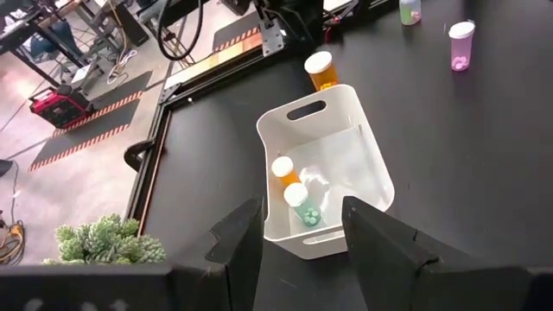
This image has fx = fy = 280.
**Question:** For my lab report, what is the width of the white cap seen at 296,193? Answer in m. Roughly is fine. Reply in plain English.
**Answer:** Somewhere near 0.03 m.

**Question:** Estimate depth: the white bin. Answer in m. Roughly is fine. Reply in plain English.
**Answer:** Estimated at 0.42 m.

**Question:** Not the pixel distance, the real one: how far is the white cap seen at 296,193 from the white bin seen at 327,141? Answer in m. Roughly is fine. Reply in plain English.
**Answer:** I get 0.14 m.

